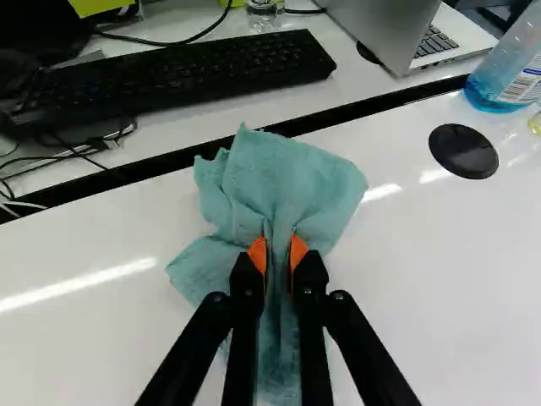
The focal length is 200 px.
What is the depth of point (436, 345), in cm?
18.0
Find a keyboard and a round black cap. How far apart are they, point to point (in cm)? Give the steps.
Keyboard: at (169, 77), depth ~ 26.3 cm
Round black cap: at (464, 152), depth ~ 26.0 cm
Gap across the image ~ 40.0 cm
Depth gap = 26.3 - 26.0 = 0.3 cm
Straight-line distance = sqrt(gap across the image**2 + depth gap**2) = sqrt(40.0**2 + 0.3**2) = 40.0 cm
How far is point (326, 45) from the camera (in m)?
0.340
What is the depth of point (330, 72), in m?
0.290
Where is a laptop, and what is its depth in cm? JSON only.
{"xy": [406, 35], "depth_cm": 26.0}
